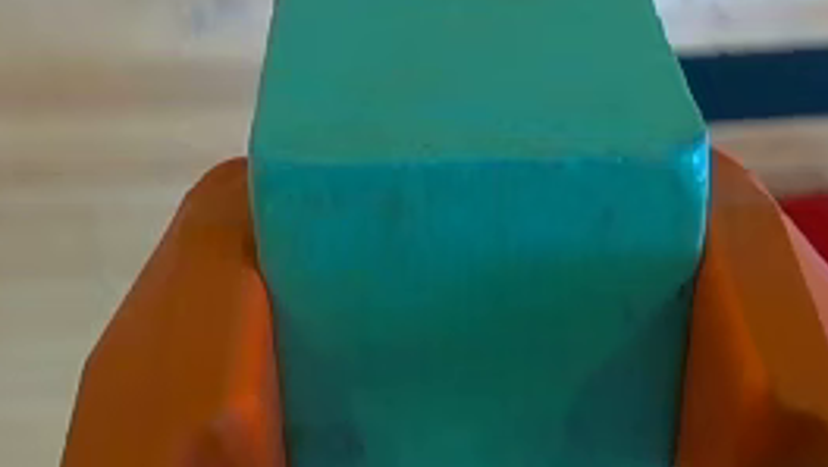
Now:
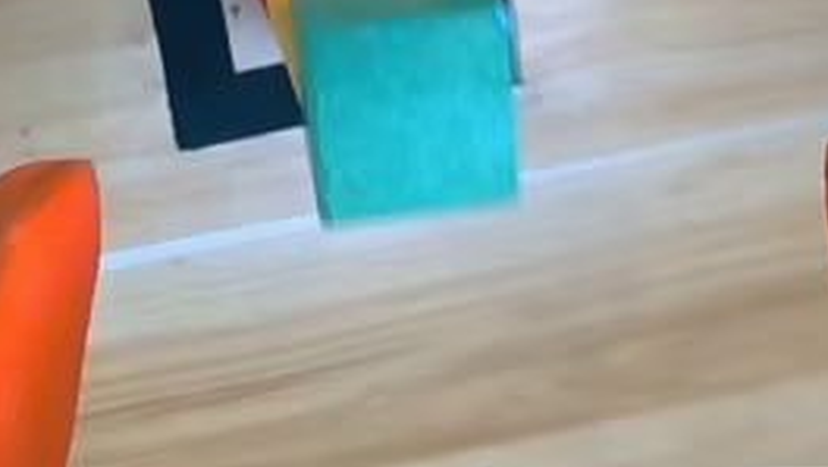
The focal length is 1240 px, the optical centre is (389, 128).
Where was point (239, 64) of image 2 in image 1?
hidden
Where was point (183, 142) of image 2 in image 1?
hidden
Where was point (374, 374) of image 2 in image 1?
out of view
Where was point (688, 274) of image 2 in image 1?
out of view
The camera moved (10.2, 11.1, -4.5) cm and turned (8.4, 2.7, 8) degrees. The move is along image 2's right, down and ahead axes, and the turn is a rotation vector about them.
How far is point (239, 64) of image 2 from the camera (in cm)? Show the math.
Same point in image 1: hidden, so can't triangulate
Depth ≈ 35.4 cm
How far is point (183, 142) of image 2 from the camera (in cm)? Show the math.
Same point in image 1: hidden, so can't triangulate
Depth ≈ 35.9 cm
